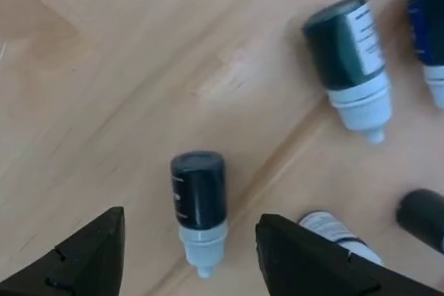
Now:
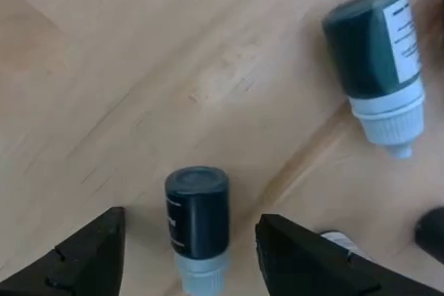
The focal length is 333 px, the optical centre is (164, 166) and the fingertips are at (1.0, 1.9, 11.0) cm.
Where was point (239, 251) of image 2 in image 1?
[238, 229]
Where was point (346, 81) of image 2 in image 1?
[322, 75]
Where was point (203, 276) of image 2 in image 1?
[205, 244]
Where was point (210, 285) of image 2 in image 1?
[211, 253]
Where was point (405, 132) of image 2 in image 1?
[375, 117]
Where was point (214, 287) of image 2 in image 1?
[215, 255]
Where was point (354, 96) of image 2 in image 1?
[330, 88]
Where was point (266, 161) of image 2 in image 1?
[257, 146]
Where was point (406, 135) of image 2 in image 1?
[376, 120]
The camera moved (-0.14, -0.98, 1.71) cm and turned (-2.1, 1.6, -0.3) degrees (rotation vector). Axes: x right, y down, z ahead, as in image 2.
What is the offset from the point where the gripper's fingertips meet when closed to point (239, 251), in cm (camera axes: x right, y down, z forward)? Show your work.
Match in image 1: (238, 229)
Lens distortion: small
Without the rotation = (238, 229) rotated by (2.1, -1.6, 0.3) degrees = (228, 216)
Shift in y = 216 - 251 = -35 px
Pixels from centre = 216 - 166 = 50 px
Depth = (focal length · move down - pixels from centre · move ahead) / shift = (333 · (-0.98) - 50 · 1.71) / (-35) = (-326.34 - 85.5) / (-35) = -411.84 / (-35) = 11.8 cm
Right of the camera = (x - centre x) · depth / focal length = (239 - 164) · 11.8 / 333 = 2.7 cm
Down from the camera = (y - centre y) · depth / focal length = (251 - 166) · 11.8 / 333 = 3.0 cm
From the fingertips = (right, down, depth) - fingertips = (2.7, 3.0, 11.8) - (1.0, 1.9, 11.0) = (1.7, 1.1, 0.8) cm
Between the fingers? maybe
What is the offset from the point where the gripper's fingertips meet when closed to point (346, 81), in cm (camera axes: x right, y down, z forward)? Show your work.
Match in image 1: (322, 75)
Lens distortion: small
Without the rotation = (322, 75) rotated by (2.1, -1.6, 0.3) degrees = (313, 64)
Shift in x = 313 - 346 = -33 px
Pixels from centre = 313 - 164 = 149 px
Depth = (focal length · move right - pixels from centre · move ahead) / shift = (333 · (-0.14) - 149 · 1.71) / (-33) = (-46.62 - 254.79) / (-33) = -301.41 / (-33) = 9.1 cm
Right of the camera = (x - centre x) · depth / focal length = (346 - 164) · 9.1 / 333 = 5.0 cm
Down from the camera = (y - centre y) · depth / focal length = (81 - 166) · 9.1 / 333 = -2.3 cm
From the fingertips = (right, down, depth) - fingertips = (5.0, -2.3, 9.1) - (1.0, 1.9, 11.0) = (4.0, -4.2, -1.9) cm
Between the fingers? no
